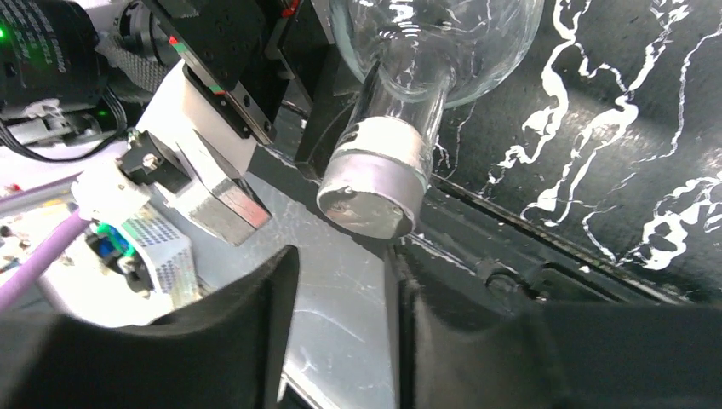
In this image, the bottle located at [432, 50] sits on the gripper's right.
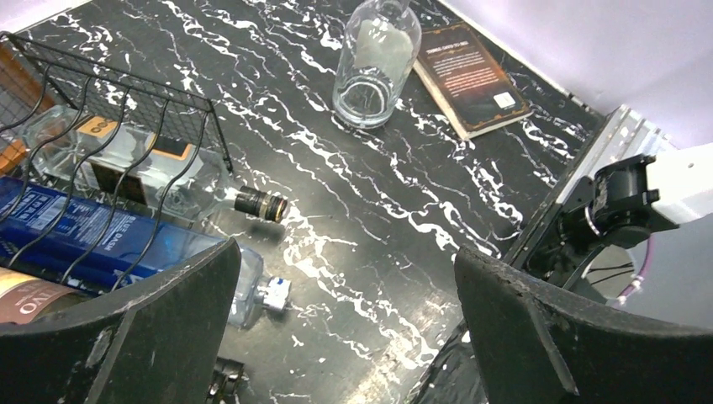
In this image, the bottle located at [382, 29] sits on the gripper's right.
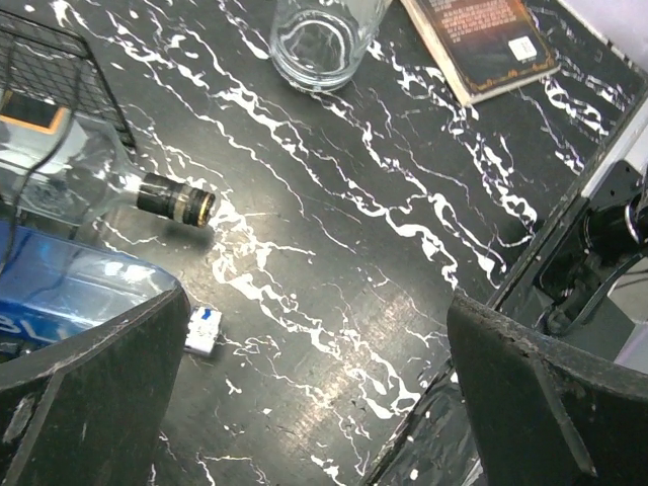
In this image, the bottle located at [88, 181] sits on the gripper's left.
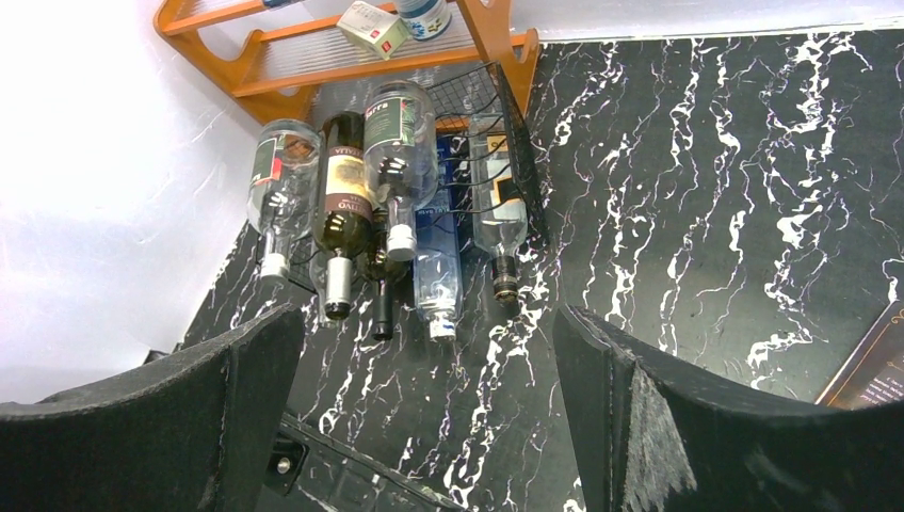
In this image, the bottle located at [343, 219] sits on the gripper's left.
